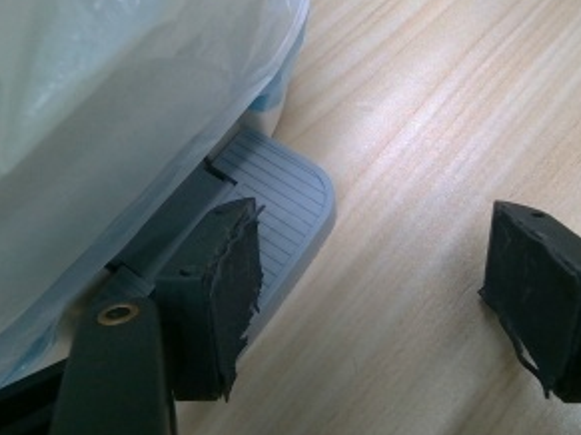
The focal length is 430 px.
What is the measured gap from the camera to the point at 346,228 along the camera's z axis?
0.12 meters

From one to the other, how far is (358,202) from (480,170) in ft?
0.12

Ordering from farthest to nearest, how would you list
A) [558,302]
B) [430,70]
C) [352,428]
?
1. [430,70]
2. [352,428]
3. [558,302]

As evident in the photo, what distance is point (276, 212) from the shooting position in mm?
119

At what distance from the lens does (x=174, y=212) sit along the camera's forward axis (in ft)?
0.41

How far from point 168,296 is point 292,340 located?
0.172 ft

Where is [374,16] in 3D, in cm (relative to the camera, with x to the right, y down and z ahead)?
(3.2, -7.6, 16.1)

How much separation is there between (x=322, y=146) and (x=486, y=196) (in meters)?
0.05

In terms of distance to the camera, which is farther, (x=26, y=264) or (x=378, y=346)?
(x=378, y=346)

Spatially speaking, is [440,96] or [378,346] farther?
[440,96]

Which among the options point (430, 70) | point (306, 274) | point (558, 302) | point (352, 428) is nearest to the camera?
point (558, 302)

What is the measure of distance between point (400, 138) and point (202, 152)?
64 mm

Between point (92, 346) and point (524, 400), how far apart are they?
0.289 feet

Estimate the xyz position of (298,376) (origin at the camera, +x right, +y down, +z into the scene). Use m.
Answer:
(0.002, 0.040, 0.109)

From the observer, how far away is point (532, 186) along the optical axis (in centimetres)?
11.4

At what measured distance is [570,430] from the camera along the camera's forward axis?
87 mm

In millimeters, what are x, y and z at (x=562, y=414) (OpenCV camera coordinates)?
(60, 43, 89)

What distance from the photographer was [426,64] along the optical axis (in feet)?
0.47

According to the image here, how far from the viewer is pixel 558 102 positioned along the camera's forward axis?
12.3cm

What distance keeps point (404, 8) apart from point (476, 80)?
45 mm

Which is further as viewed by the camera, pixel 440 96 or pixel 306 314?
pixel 440 96

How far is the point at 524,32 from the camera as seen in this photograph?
13.8 centimetres

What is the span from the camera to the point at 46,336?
0.09m
